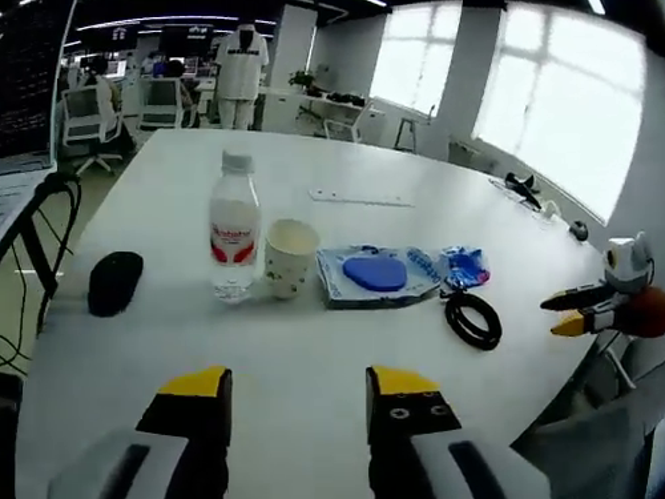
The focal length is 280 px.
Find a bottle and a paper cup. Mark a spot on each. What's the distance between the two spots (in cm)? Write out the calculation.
Bottle: pixel (233, 209), depth ≈ 25.8 cm
Paper cup: pixel (293, 241), depth ≈ 33.3 cm
Offset across the image ≈ 6.2 cm
Depth offset = 33.3 - 25.8 = 7.5 cm
Straight-line distance = √(offset across the image² + depth offset²) = √(6.2² + 7.5²) = 9.7 cm
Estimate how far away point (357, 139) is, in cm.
301.8
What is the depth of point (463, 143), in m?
2.569
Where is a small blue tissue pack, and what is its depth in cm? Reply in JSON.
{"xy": [366, 276], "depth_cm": 39.6}
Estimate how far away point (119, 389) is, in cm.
20.2
